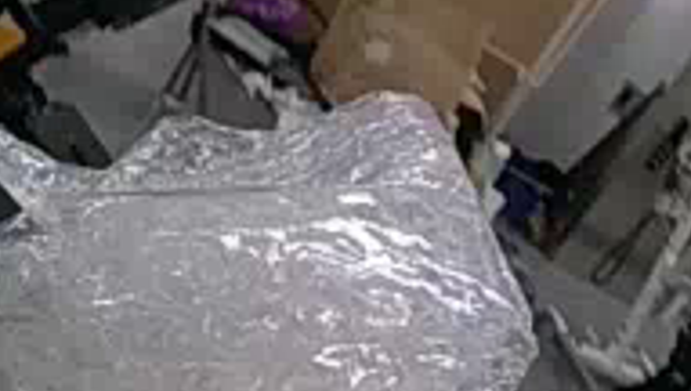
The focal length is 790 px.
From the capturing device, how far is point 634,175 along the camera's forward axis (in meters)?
4.719

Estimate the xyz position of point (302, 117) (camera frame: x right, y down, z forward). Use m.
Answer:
(-0.085, -0.154, 1.631)

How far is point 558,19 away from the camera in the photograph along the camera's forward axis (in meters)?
3.752

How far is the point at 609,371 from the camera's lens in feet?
11.212

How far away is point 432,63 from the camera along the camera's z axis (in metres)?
1.961

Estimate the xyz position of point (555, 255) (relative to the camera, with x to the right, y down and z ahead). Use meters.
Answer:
(1.326, 0.380, 4.874)

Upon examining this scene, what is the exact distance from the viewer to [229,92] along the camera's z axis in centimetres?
160.4

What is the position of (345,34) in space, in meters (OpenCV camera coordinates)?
(0.004, -0.377, 1.910)

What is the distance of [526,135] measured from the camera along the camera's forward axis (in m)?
5.673

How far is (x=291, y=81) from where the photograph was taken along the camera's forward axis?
1.833 m

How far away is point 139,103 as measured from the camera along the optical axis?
3.434 meters

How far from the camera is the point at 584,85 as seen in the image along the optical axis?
5600 millimetres
